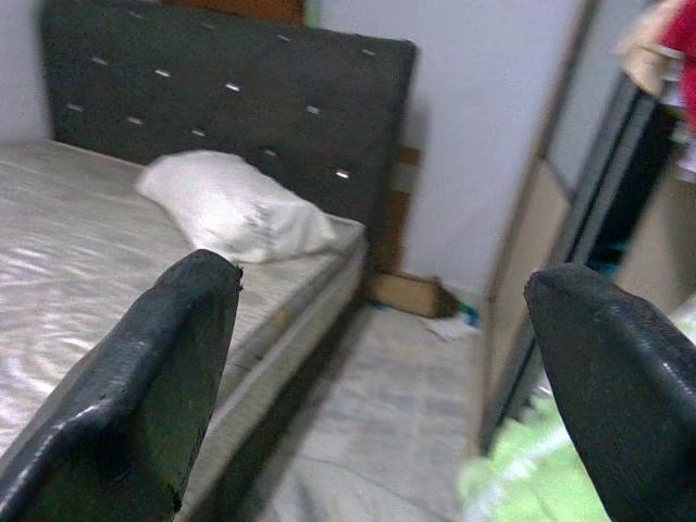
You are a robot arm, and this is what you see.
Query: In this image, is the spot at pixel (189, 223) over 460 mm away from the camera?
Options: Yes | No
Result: Yes
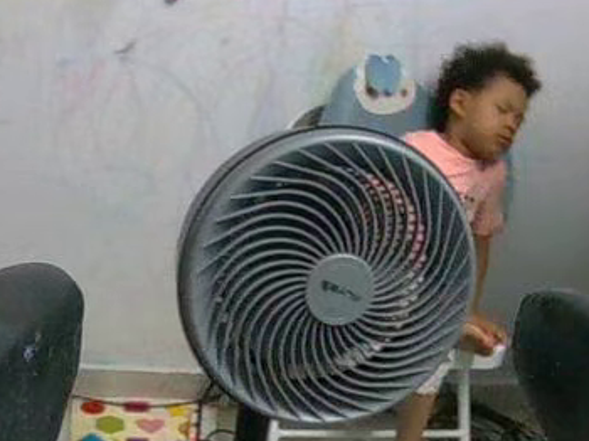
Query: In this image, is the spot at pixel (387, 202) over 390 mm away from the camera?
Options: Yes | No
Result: Yes
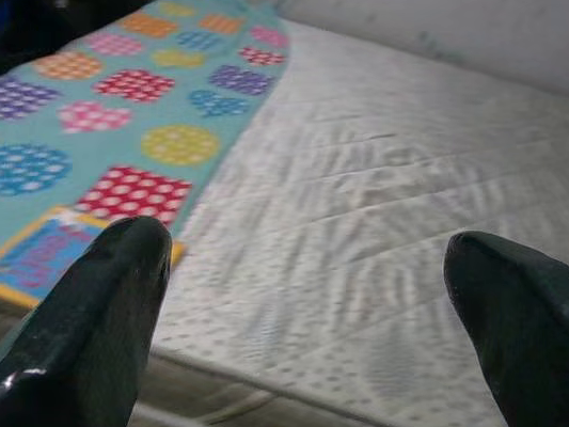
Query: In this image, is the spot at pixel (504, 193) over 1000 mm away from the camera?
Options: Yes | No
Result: No
